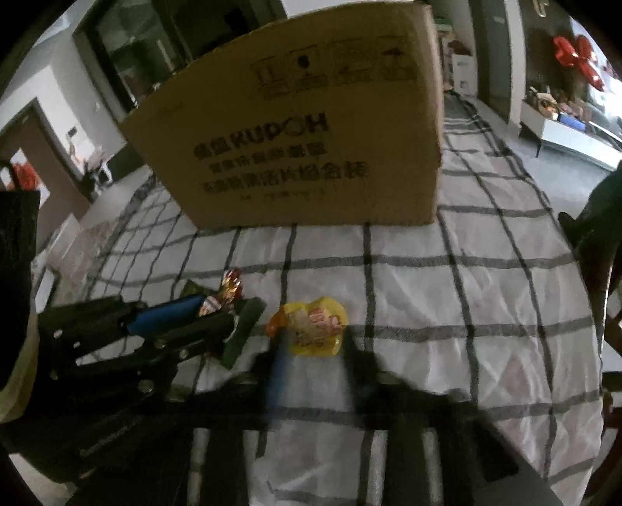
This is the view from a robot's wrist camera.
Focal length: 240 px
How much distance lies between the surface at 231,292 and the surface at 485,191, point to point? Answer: 22.3 cm or so.
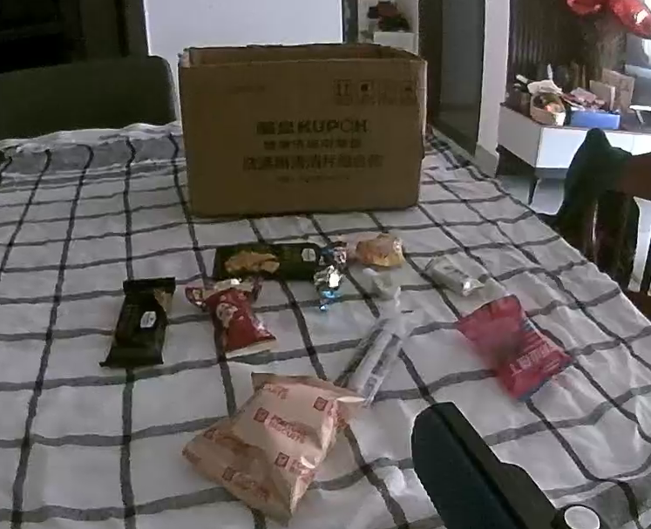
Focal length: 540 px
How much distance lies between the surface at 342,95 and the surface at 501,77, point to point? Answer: 246.4 cm or so.
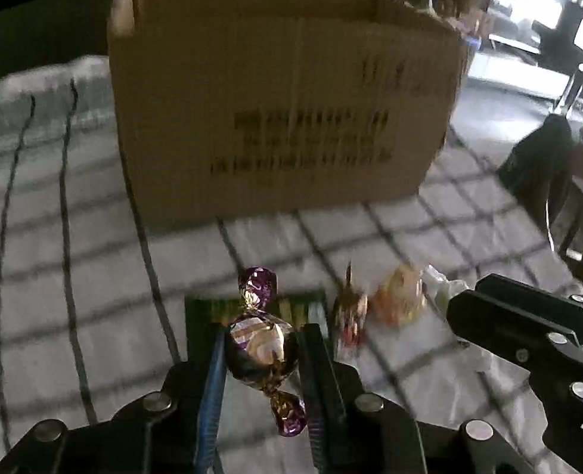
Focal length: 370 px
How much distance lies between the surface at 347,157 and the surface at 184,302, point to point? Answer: 14.7 cm or so.
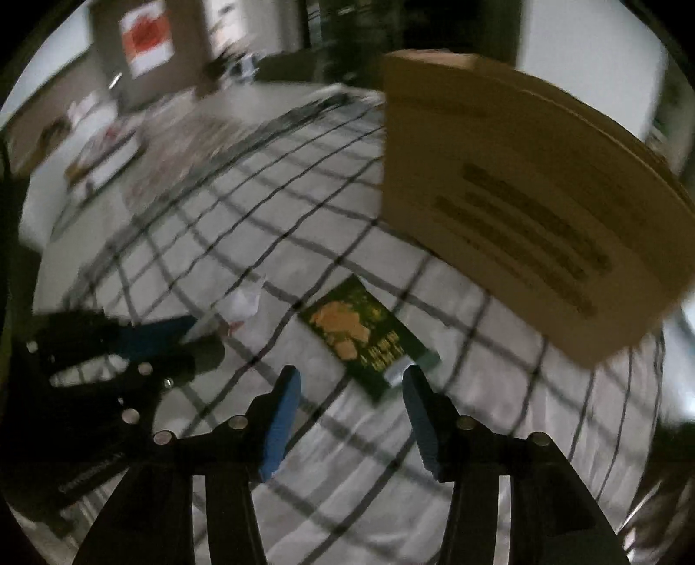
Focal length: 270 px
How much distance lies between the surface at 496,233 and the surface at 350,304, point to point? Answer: 10.7 cm or so.
